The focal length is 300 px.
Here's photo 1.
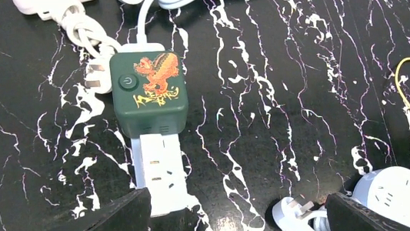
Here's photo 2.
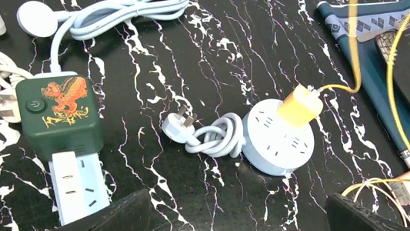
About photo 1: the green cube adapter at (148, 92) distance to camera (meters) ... 0.234
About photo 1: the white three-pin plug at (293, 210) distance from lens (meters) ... 0.309
